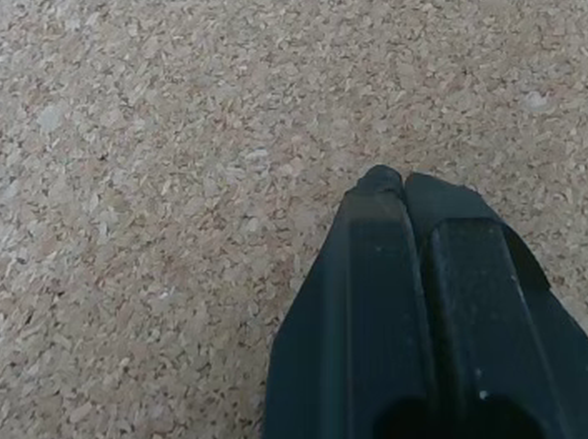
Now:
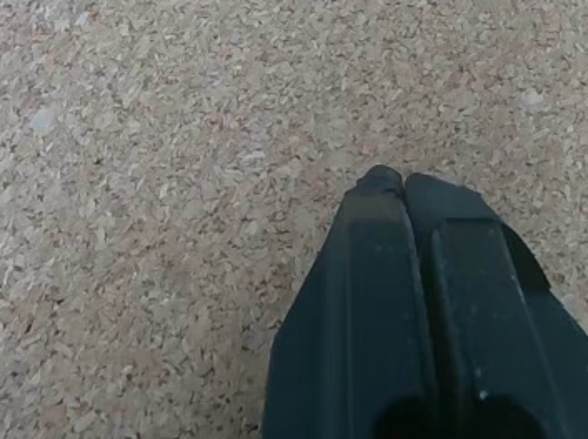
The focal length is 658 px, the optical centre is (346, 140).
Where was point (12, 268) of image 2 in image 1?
[15, 260]
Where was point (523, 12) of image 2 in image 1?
[528, 16]
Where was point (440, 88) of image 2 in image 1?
[443, 90]
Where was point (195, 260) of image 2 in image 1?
[195, 255]
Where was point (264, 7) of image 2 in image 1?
[270, 9]
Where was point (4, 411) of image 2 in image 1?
[1, 400]
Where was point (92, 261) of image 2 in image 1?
[93, 255]
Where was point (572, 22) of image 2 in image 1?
[577, 26]
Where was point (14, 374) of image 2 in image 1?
[12, 365]
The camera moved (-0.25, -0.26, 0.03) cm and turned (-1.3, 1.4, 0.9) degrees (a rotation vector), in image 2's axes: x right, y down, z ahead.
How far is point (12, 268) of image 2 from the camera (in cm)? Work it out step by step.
In image 1: (15, 260)
Lens distortion: small
With the camera's turn undone = (15, 260) rotated by (1.3, -1.4, -0.9) degrees = (-2, 251)
Disparity in y = 251 - 268 = -17 px
Pixels from centre = 251 - 140 = 111 px
Depth = (focal length × move down - pixels from centre × move ahead) / disparity = (658 × (-0.26) - 111 × 0.03) / (-17) = (-171.08 - 3.33) / (-17) = -174.41 / (-17) = 10.3 cm
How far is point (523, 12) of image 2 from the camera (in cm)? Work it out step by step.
In image 1: (528, 16)
Lens distortion: small
With the camera's turn undone = (528, 16) rotated by (1.3, -1.4, -0.9) degrees = (510, -1)
Disparity in x = 510 - 523 = -13 px
Pixels from centre = 510 - 346 = 164 px
Depth = (focal length × move right - pixels from centre × move ahead) / disparity = (658 × (-0.25) - 164 × 0.03) / (-13) = (-164.5 - 4.92) / (-13) = -169.42 / (-13) = 13.0 cm
